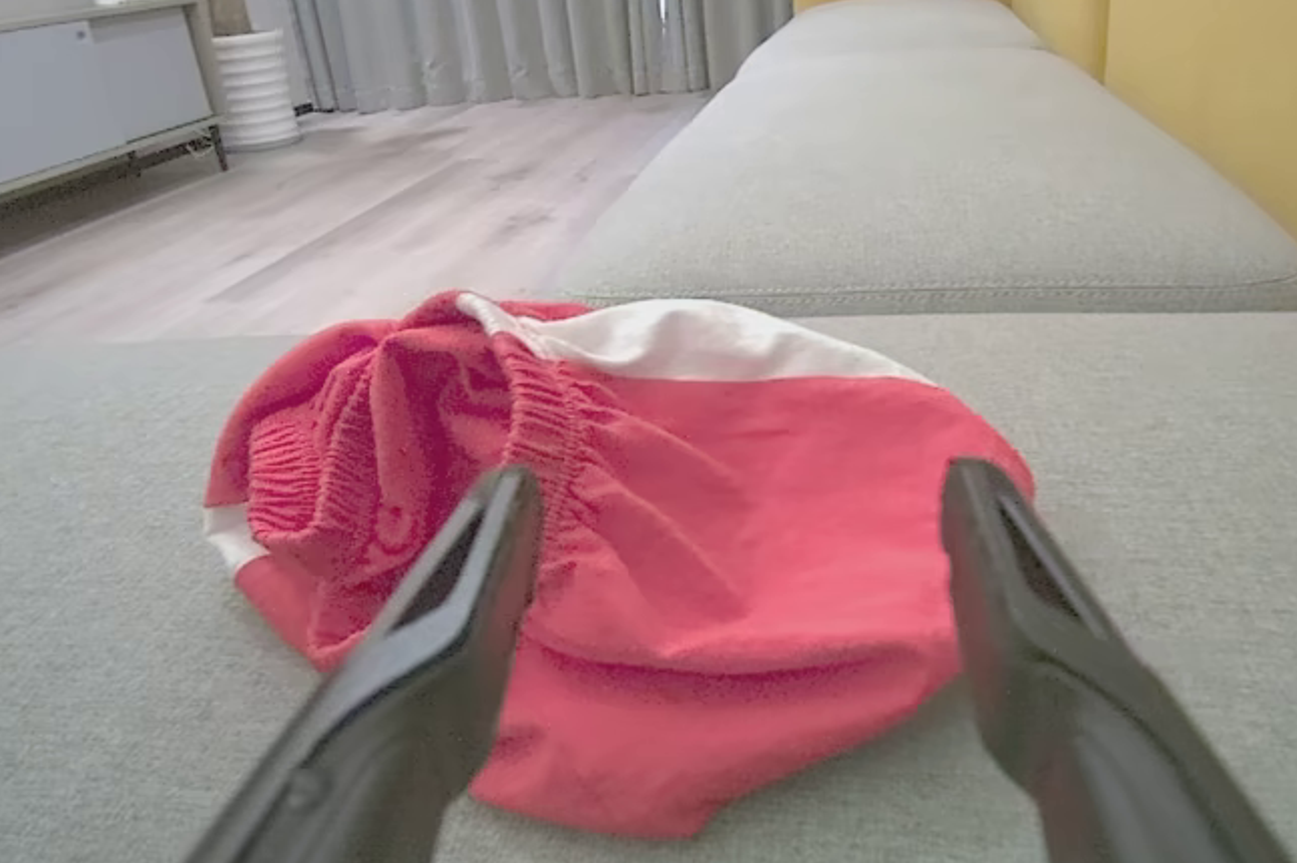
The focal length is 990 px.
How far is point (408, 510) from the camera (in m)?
0.25
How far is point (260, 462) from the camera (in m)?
0.27
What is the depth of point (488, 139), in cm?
311.6
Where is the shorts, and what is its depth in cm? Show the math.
Pixel: (687, 498)
Edge pixels: (502, 807), (687, 302)
Apparent size = √((687 - 502)² + (807 - 302)²) = 538 px
Actual size ≈ 13.4 cm
Depth = focal length · actual size / apparent size = 990 · 13.4 / 538 = 24.7 cm
